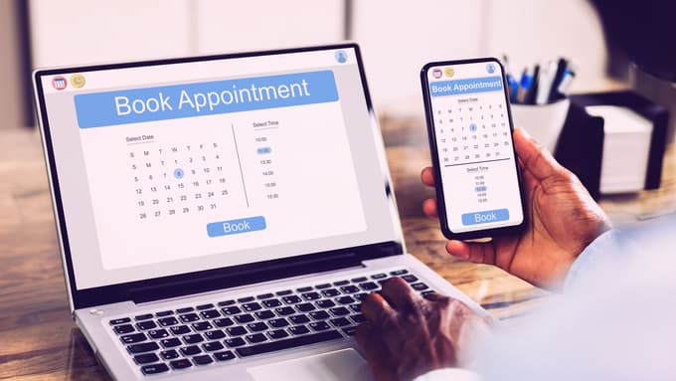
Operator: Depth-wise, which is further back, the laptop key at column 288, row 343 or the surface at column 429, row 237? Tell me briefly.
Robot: The surface at column 429, row 237 is deeper.
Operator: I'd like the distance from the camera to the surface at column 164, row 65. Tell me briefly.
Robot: Looks like 1.25 m.
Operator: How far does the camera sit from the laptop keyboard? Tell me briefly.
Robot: 1.14 m or so.
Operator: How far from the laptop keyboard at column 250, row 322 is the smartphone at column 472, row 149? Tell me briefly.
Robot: About 0.28 m.
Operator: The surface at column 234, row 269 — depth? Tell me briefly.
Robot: 1.22 m.
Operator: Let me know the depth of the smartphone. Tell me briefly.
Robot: 1.26 m or so.
